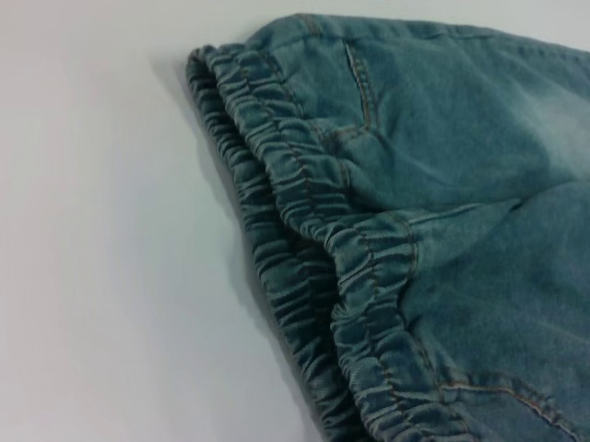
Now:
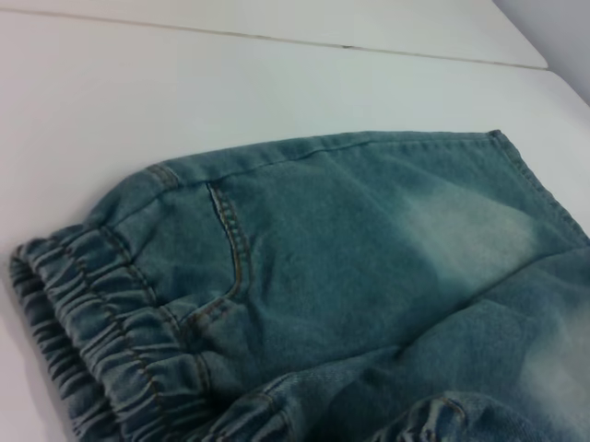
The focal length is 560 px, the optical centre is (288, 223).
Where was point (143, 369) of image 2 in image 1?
[295, 158]
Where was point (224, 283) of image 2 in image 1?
[357, 120]
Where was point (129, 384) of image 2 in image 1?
[285, 166]
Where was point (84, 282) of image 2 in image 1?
[247, 86]
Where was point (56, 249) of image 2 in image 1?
[227, 55]
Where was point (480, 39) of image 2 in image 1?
out of view
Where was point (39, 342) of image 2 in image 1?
[211, 126]
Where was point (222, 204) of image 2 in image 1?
[355, 60]
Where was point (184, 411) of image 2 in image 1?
[328, 198]
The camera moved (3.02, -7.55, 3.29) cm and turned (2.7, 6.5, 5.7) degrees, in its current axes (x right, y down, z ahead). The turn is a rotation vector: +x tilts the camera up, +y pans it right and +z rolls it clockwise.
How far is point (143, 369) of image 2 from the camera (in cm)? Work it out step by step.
Match in image 1: (295, 158)
Lens distortion: small
Without the rotation = (295, 158) rotated by (-2.7, -6.5, -5.7) degrees = (226, 187)
Parallax in y = 187 − 369 = -182 px
Pixels from centre = 187 − 223 = -36 px
Depth = (focal length × move down − pixels from centre × move ahead) ÷ parallax = (560 × (-7.55) − (-36) × 3.29) ÷ (-182) = (-4228 − (-118.44)) ÷ (-182) = -4109.56 ÷ (-182) = 22.6 cm
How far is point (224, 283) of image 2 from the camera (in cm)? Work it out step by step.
Match in image 1: (357, 120)
Lens distortion: small
Without the rotation = (357, 120) rotated by (-2.7, -6.5, -5.7) degrees = (284, 145)
Parallax in y = 145 − 283 = -138 px
Pixels from centre = 145 − 223 = -78 px
Depth = (focal length × move down − pixels from centre × move ahead) ÷ parallax = (560 × (-7.55) − (-78) × 3.29) ÷ (-138) = (-4228 − (-256.62)) ÷ (-138) = -3971.38 ÷ (-138) = 28.8 cm
